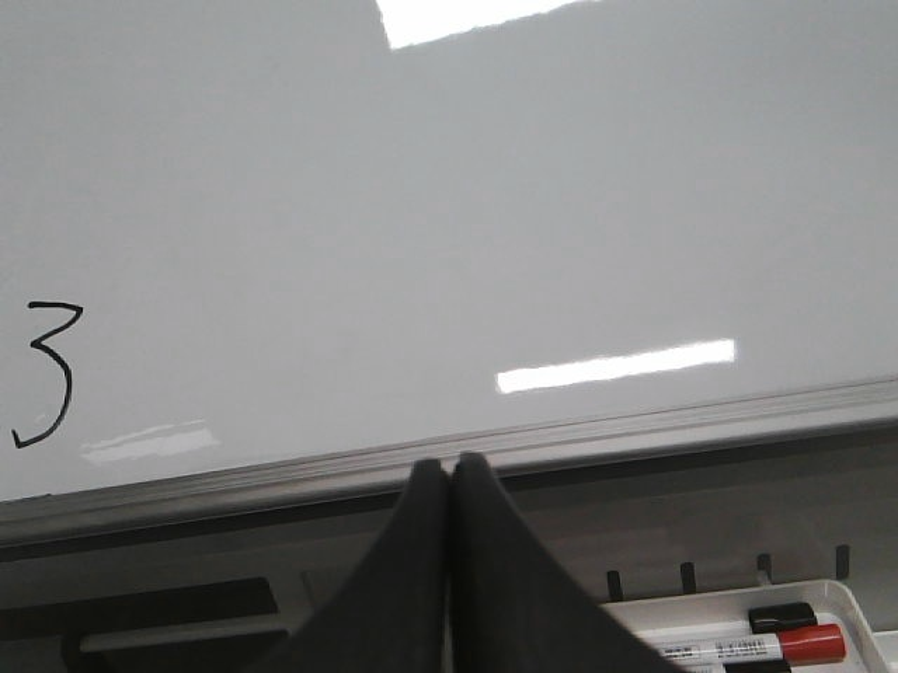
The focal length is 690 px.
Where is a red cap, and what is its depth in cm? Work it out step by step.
Position in the image: (808, 644)
Endpoints: (782, 649), (843, 641)
Size in pixels = √((843 - 782)² + (649 - 641)²) = 62 px
Real size ≈ 3.1 cm
Depth = focal length · real size / size in pixels = 690 · 3.1 / 62 = 34.5 cm
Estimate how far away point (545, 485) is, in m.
0.323
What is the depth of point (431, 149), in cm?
33.8
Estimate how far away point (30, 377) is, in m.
0.360
